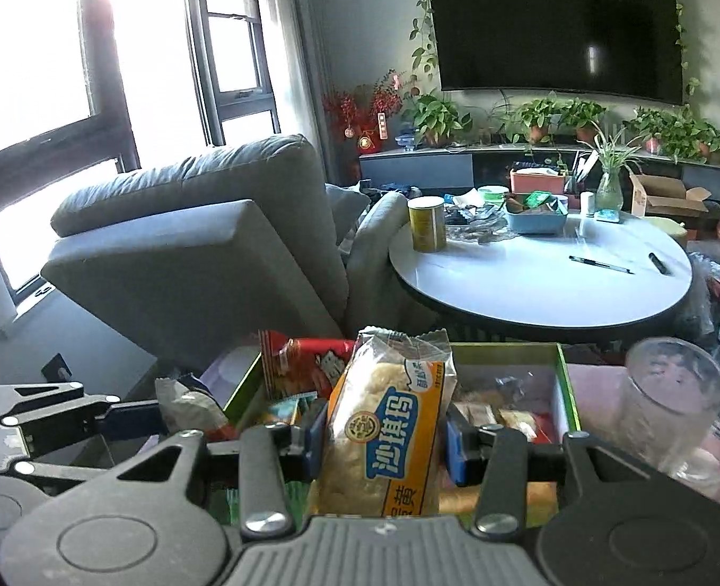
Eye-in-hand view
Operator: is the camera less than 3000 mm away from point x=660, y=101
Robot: Yes.
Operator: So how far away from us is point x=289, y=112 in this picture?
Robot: The depth is 2085 mm.
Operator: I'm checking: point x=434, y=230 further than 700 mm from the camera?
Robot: Yes.
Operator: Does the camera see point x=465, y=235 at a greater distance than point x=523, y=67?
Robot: No.
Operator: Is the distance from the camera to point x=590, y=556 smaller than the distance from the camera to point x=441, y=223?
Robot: Yes.
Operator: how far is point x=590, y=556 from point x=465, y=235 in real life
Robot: Close to 950 mm.
